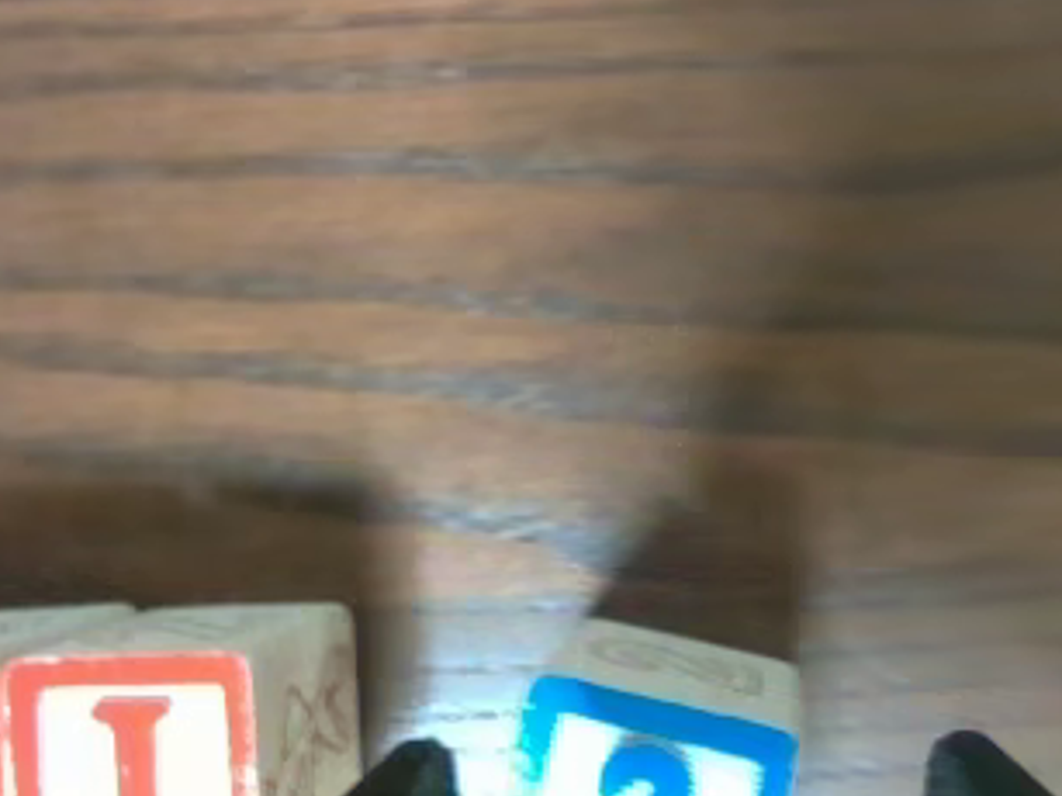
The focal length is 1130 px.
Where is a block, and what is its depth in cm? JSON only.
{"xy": [185, 711], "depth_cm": 12.5}
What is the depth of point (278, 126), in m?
0.156
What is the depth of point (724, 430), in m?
0.150
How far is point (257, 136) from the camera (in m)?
0.156
